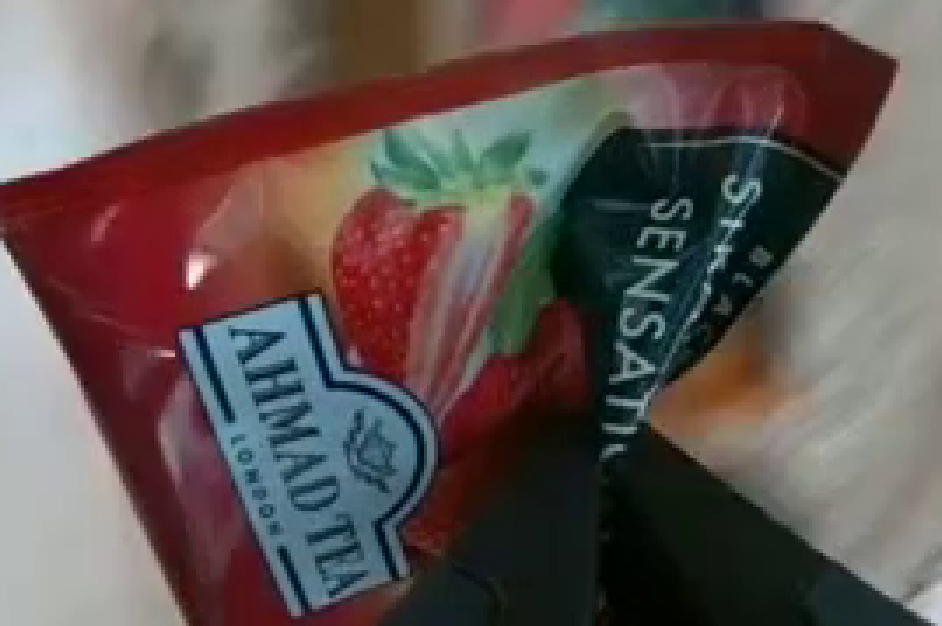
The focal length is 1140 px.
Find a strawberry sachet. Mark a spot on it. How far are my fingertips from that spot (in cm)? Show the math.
Where the fingertips would meet: at (597, 456), depth: about 10.9 cm
Strawberry sachet: at (400, 267), depth: about 9.8 cm
Ahead = object depth - fingertip depth = 9.8 - 10.9 = -1.1 cm
Right of the fingertips: about -1.8 cm
Down from the fingertips: about -1.8 cm
Distance = sqrt(ahead^2 + right^2 + down^2) = sqrt((-1.1)^2 + (-1.8)^2 + (-1.8)^2) = 2.8 cm
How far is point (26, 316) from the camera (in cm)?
23.3
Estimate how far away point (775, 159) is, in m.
0.101
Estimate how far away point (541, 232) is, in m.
0.100
